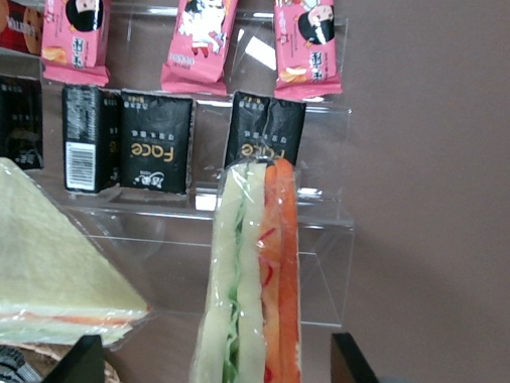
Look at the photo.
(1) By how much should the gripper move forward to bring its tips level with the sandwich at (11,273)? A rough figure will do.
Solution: Estimated 0.06 m.
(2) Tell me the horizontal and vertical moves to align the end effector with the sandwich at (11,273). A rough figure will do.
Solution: Roughly 0.12 m left and 0.01 m up.
